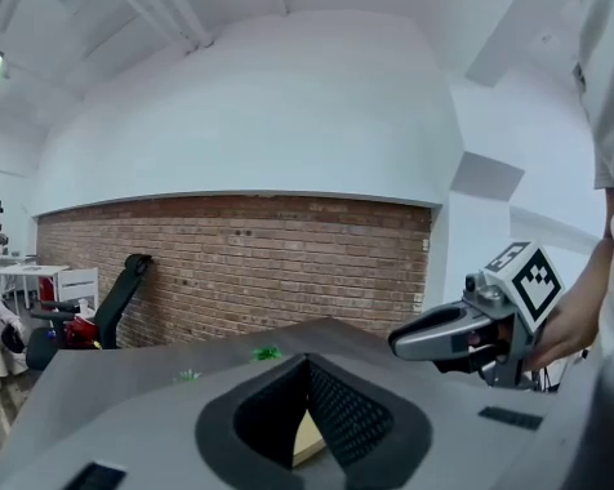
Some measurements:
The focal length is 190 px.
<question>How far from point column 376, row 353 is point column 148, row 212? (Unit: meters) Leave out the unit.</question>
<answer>1.741</answer>
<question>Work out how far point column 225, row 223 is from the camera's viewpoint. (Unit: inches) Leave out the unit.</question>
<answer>46.0</answer>
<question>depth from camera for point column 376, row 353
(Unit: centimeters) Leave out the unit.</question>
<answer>63.9</answer>
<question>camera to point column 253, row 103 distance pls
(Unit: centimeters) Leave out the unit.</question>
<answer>103.6</answer>
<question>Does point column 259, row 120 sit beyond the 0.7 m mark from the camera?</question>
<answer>yes</answer>
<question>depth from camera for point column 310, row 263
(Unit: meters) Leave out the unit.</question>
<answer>1.098</answer>
